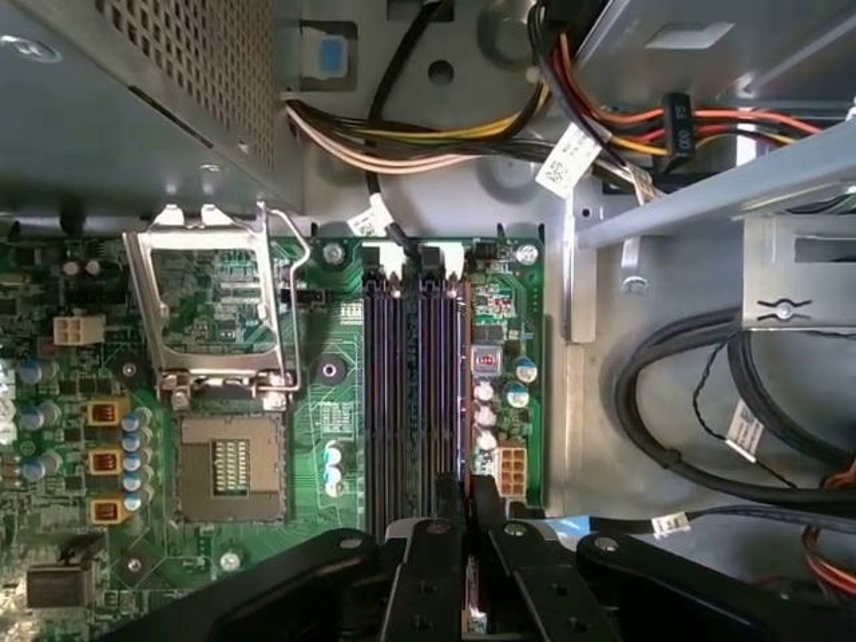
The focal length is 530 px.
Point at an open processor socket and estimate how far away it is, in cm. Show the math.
Location: (221, 462)
Edge pixels: (229, 417), (231, 521)
Span in the image = √((231 − 229)² + (521 − 417)²) = 104 px
Actual span ≈ 4.0 cm
Depth = focal length × actual span ÷ span in the image = 530 × 4.0 ÷ 104 = 20.4 cm
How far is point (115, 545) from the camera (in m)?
0.198
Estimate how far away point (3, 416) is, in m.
0.194
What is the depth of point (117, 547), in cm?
19.8
